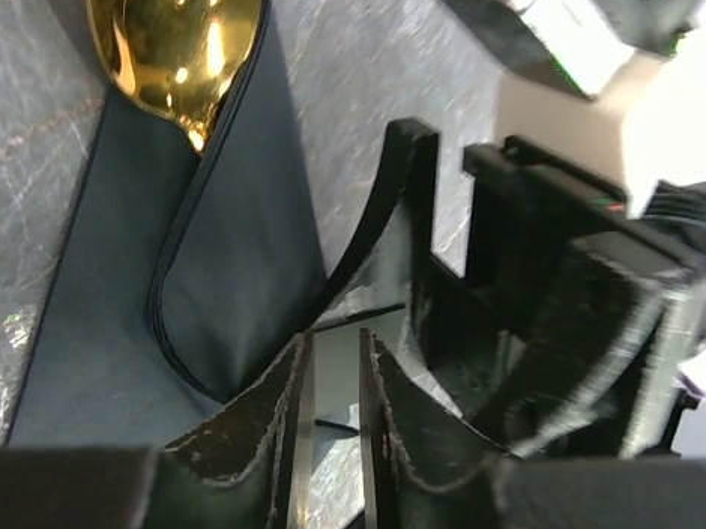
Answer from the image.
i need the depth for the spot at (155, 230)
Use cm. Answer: 15.7
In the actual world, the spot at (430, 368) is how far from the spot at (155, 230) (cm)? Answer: 12.0
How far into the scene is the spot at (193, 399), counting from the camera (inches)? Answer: 7.4
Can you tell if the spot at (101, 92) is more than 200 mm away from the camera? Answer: no
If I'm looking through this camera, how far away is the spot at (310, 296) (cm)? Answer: 22.9
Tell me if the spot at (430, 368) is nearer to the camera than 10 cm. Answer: no
